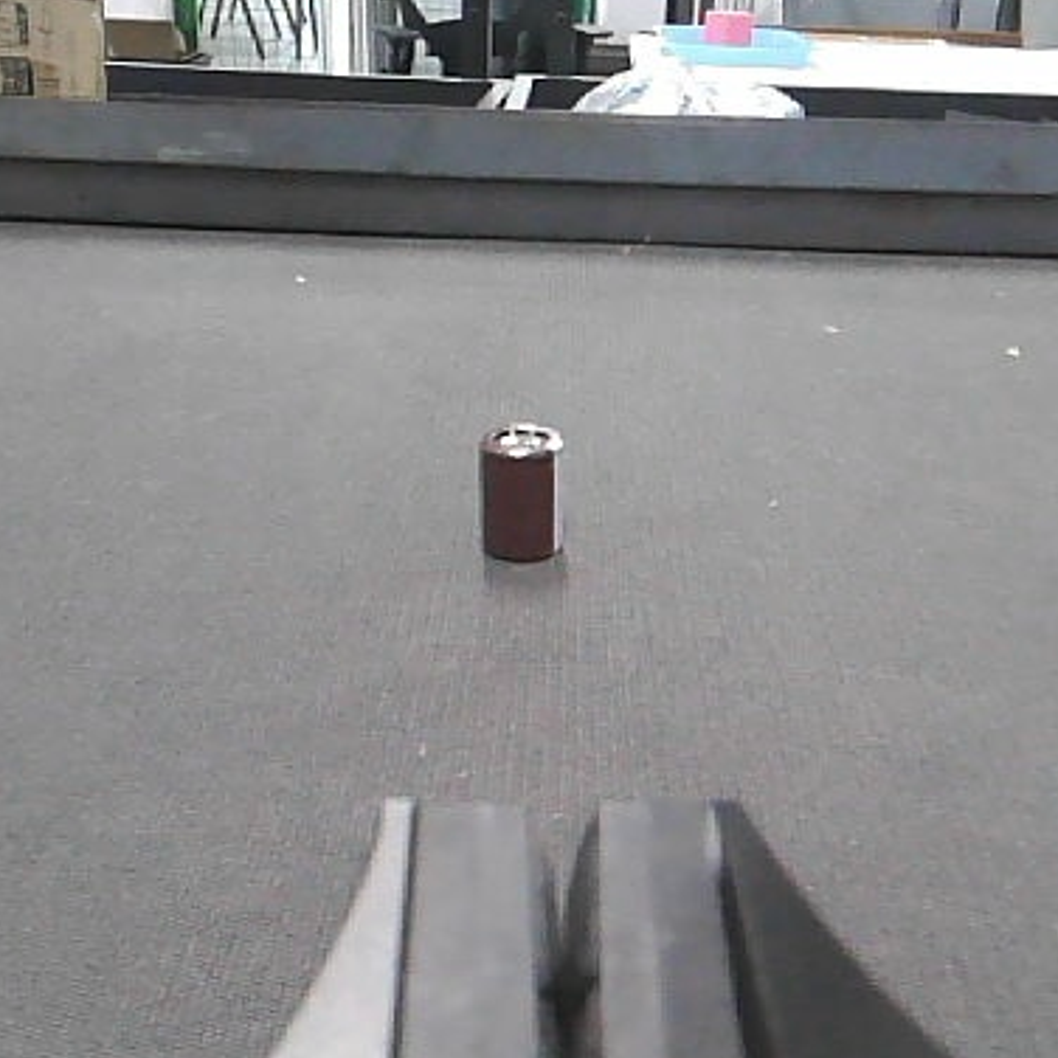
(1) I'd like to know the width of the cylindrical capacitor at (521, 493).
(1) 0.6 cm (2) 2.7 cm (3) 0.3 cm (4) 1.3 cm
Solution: 2
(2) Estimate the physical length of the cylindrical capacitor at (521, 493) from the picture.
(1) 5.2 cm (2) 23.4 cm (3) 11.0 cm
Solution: 1
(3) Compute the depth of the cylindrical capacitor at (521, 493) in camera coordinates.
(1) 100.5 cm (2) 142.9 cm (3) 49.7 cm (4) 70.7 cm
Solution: 3
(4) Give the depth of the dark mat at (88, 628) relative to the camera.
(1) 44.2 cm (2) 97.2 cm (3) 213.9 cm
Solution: 1
